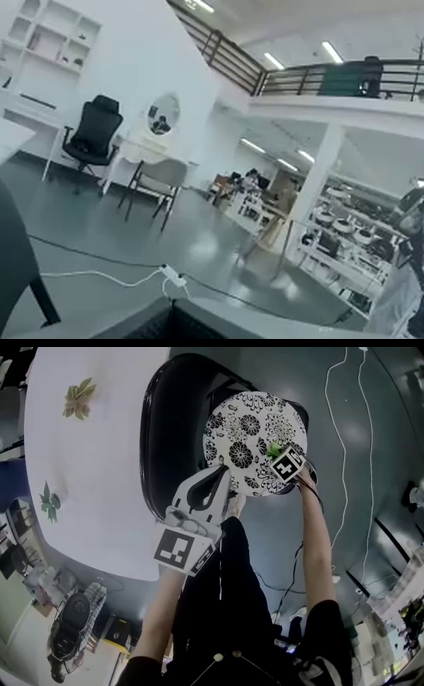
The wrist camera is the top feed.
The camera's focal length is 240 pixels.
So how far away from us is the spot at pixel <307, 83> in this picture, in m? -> 4.680 m
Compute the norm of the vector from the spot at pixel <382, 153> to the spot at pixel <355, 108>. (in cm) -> 102.5 cm
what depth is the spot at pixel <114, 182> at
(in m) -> 2.858 m
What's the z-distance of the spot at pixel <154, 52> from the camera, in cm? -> 283.5 cm
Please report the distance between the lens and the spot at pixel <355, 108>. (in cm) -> 352.5 cm
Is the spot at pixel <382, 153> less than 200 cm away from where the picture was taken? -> No
